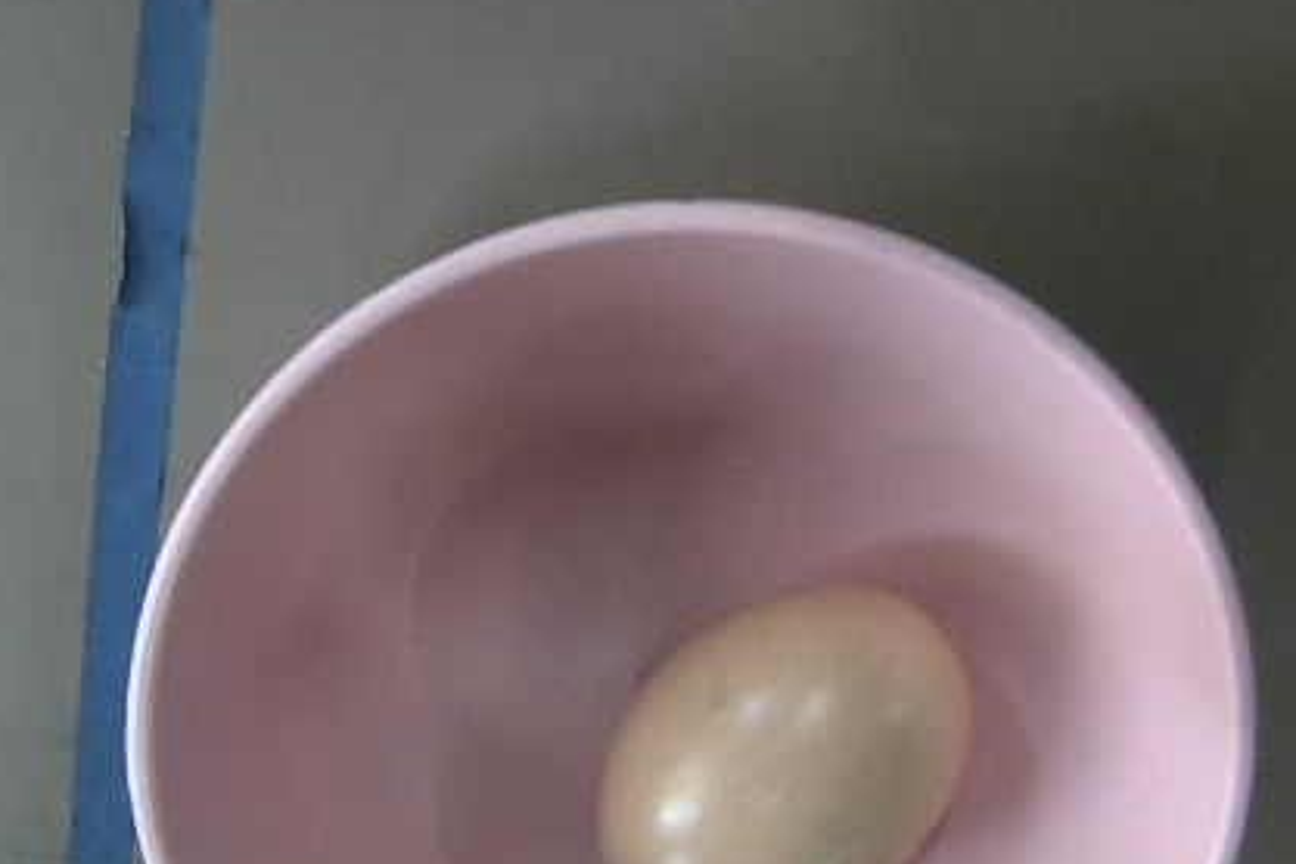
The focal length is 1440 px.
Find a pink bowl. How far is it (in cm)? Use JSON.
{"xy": [610, 427], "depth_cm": 20.8}
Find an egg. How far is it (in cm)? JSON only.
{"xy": [790, 753], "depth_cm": 19.5}
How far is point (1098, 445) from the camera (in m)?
0.173
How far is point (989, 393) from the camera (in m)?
0.179
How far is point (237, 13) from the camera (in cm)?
20.6
